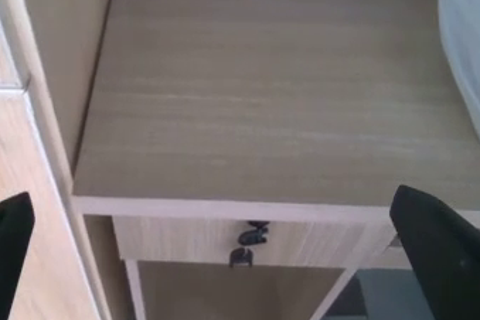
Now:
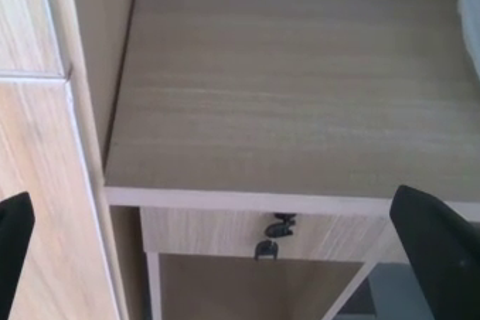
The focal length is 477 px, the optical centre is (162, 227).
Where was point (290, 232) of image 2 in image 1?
[264, 240]
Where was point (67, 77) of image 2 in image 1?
[25, 87]
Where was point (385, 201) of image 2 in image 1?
[358, 208]
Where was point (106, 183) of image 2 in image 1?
[76, 192]
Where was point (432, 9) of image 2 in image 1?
[412, 10]
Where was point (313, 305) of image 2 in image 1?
[300, 308]
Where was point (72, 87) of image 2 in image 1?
[32, 97]
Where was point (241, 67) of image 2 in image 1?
[216, 71]
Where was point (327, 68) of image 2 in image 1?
[303, 72]
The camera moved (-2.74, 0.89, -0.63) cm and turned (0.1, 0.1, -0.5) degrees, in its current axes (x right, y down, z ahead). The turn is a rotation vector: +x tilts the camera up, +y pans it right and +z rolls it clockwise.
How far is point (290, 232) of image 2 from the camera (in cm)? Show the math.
Match in image 1: (264, 240)
Lens distortion: small
Without the rotation = (264, 240) rotated by (-0.1, -0.1, 0.5) degrees = (263, 242)
Shift in x = 263 − 290 = -27 px
Pixels from centre = 263 − 162 = 101 px
Depth = (focal length × move right − pixels from centre × move ahead) / shift = (477 × (-2.74) − 101 × (-0.63)) / (-27) = (-1306.98 − (-63.63)) / (-27) = -1243.35 / (-27) = 46.0 cm
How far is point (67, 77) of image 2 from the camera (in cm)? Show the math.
Match in image 1: (25, 87)
Lens distortion: small
Without the rotation = (25, 87) rotated by (-0.1, -0.1, 0.5) degrees = (25, 87)
Shift in x = 25 − 67 = -42 px
Pixels from centre = 25 − 162 = -137 px
Depth = (focal length × move right − pixels from centre × move ahead) / shift = (477 × (-2.74) − (-137) × (-0.63)) / (-42) = (-1306.98 − 86.31) / (-42) = -1393.29 / (-42) = 33.2 cm
